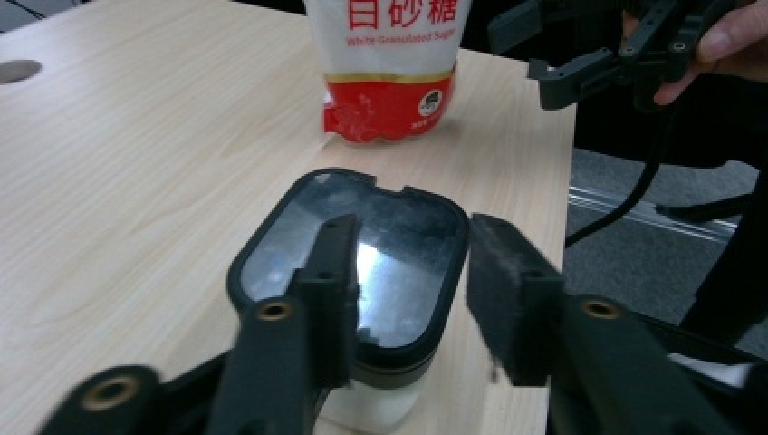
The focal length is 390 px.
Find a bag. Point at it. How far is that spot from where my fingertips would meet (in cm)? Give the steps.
Where the fingertips would meet: pixel (417, 243), depth ≈ 11.4 cm
Bag: pixel (390, 62), depth ≈ 25.9 cm
Forward = object depth - fingertip depth = 25.9 - 11.4 = 14.5 cm
Right of the fingertips ≈ -0.6 cm
Down from the fingertips ≈ -11.0 cm
Distance = √(forward² + right² + down²) = √(14.5² + (-0.6)² + (-11.0)²) = 18.2 cm
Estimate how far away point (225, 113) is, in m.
0.343
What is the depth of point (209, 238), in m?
0.250
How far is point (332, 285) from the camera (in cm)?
7.4
